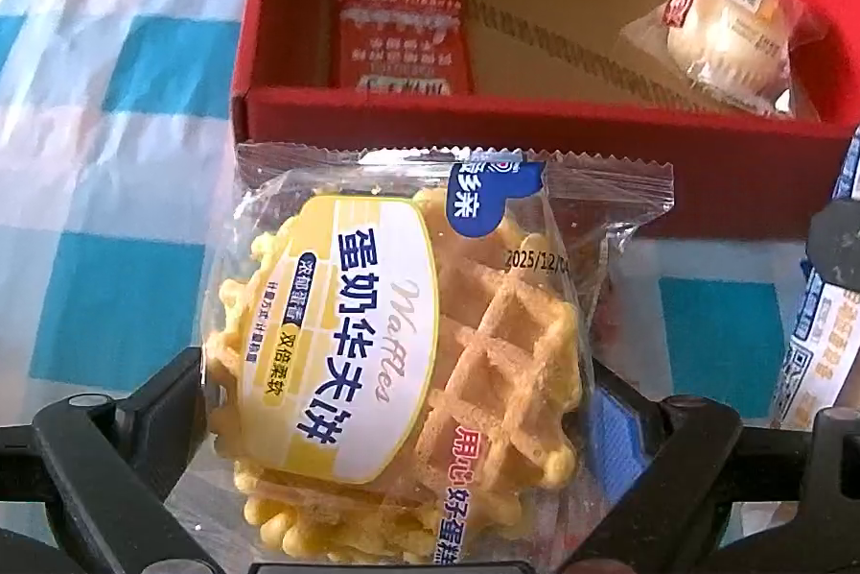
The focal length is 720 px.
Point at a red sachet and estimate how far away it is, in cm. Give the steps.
Pixel: (402, 25)
Endpoints: (333, 26), (464, 26)
Apparent size = 464 − 333 = 131 px
Physical size ≈ 5.7 cm
Distance = focal length × physical size ÷ apparent size = 720 × 5.7 ÷ 131 = 31.3 cm
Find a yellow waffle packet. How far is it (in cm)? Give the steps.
Pixel: (395, 349)
Endpoints: (205, 349), (590, 363)
Apparent size = √((590 − 205)² + (363 − 349)²) = 385 px
Physical size ≈ 7.3 cm
Distance = focal length × physical size ÷ apparent size = 720 × 7.3 ÷ 385 = 13.7 cm
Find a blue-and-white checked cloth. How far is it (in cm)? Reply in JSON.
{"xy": [88, 129], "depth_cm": 27.0}
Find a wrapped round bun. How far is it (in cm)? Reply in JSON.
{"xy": [731, 33], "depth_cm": 27.2}
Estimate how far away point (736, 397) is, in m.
0.238
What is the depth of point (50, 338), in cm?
22.6
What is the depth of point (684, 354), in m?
0.246
